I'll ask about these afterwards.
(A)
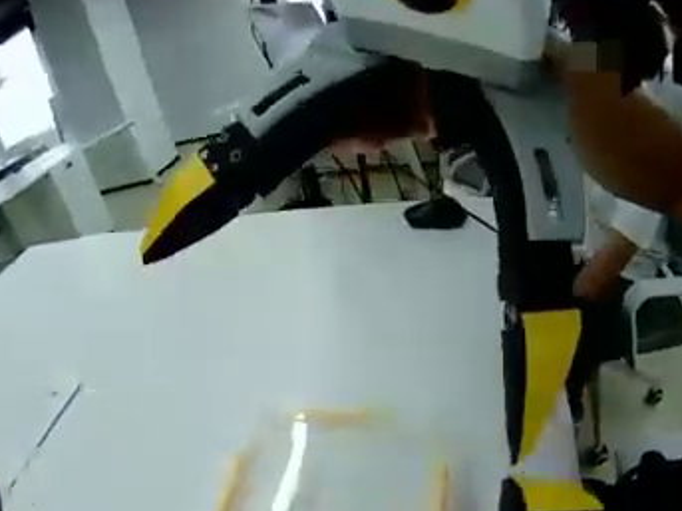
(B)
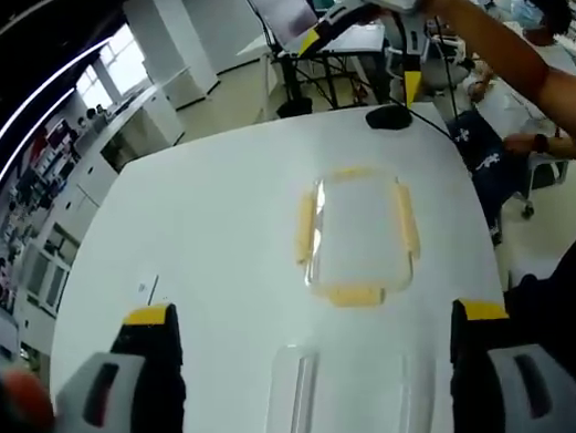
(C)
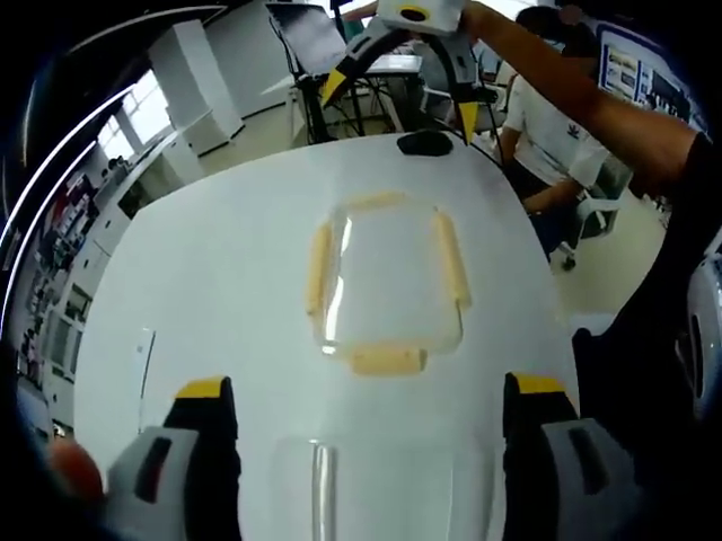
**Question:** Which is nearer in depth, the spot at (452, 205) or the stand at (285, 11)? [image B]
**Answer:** The spot at (452, 205)

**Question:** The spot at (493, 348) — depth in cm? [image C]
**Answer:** Around 19.0 cm

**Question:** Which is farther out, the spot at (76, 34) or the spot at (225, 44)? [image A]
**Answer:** The spot at (225, 44)

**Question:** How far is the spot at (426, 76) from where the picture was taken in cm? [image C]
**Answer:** Around 113.9 cm

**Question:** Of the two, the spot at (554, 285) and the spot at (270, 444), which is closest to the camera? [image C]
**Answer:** The spot at (270, 444)

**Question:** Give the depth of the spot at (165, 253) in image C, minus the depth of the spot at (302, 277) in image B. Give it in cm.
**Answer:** 6.2 cm

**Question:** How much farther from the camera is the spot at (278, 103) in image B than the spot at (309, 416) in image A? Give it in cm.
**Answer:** 191.2 cm

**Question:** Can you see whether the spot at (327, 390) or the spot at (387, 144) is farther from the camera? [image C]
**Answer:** The spot at (387, 144)

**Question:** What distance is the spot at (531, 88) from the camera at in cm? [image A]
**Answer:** Around 13.4 cm

